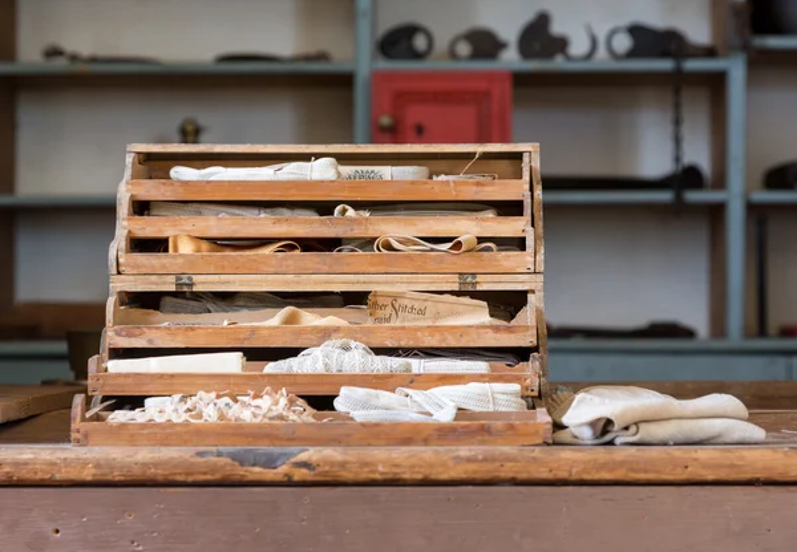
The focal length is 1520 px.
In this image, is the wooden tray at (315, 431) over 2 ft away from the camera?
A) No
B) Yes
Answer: B
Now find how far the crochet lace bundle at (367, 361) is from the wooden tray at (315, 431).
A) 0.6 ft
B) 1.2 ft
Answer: A
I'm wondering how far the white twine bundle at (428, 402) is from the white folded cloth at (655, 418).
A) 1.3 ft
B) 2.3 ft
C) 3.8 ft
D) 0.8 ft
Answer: D
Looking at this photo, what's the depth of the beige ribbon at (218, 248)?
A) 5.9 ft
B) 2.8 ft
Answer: A
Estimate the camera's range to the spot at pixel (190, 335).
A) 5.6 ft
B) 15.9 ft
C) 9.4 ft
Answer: A
